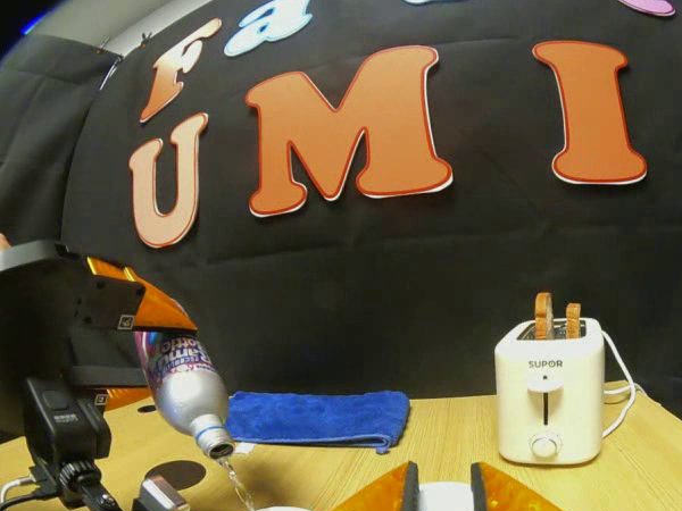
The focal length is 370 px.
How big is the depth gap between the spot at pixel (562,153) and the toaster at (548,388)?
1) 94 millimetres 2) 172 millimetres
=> 2
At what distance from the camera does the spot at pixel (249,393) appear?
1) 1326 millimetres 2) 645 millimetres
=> 2
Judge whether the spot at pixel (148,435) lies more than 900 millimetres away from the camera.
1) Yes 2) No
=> 2
